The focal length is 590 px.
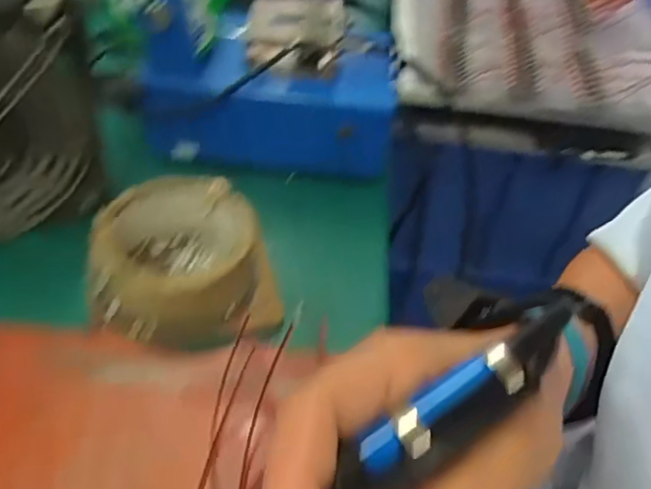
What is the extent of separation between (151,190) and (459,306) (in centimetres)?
80.1

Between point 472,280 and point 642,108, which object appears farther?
point 472,280

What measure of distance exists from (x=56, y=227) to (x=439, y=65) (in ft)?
1.999

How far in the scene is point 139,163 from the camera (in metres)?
0.444

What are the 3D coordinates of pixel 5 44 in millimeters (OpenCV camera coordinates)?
(-159, -99, 295)

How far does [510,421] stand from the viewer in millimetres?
182

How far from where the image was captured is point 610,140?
790 mm

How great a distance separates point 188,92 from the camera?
1.327ft

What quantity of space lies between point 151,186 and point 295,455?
0.246m

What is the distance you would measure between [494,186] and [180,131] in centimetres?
65.4

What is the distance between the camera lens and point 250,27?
43.1cm

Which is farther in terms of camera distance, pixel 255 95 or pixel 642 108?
pixel 642 108

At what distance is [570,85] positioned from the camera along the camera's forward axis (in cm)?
81.1

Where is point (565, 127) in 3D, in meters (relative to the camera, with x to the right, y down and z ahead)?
(0.325, -0.159, 0.790)

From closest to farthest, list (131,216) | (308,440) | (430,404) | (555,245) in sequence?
1. (308,440)
2. (430,404)
3. (131,216)
4. (555,245)

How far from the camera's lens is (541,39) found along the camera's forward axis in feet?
2.919

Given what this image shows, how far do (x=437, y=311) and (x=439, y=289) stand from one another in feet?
0.141

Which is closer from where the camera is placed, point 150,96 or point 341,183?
point 150,96

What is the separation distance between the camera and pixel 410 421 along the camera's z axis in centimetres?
17.6

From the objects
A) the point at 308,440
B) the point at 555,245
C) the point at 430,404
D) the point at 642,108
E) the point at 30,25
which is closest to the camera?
the point at 308,440

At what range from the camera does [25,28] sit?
29.3 centimetres

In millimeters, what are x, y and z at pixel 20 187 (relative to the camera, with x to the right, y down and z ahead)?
(-182, -34, 352)

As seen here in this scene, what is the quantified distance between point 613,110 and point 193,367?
2.389ft
